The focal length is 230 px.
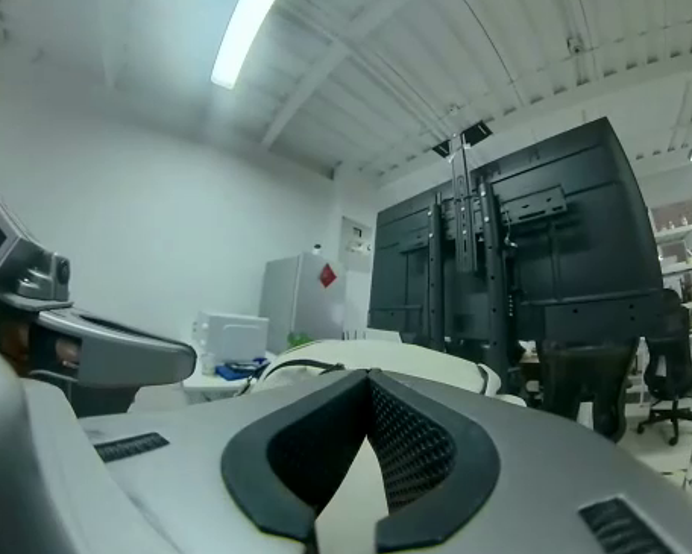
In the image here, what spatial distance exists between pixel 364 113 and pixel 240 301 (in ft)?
7.146

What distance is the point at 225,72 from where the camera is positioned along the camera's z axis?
115.0 cm

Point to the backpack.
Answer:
(342, 357)

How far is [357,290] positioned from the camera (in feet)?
8.586

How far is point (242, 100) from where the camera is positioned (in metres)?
1.843

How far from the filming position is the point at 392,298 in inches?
44.09

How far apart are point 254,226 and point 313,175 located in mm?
1009

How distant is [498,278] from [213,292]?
6.732ft

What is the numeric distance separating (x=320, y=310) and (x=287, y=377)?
154.8cm

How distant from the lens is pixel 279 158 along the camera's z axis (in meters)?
2.371

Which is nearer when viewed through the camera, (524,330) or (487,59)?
(524,330)

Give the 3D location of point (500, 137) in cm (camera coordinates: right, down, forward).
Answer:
(155.5, -141.2, 177.5)

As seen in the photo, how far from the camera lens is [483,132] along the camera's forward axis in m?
0.756

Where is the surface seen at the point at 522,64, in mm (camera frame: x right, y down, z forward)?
(1426, -1739, 1092)

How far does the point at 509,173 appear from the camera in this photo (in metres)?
0.683

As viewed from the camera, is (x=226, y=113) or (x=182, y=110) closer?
(x=182, y=110)

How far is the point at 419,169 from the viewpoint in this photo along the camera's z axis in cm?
251.7

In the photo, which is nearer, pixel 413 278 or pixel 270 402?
pixel 270 402
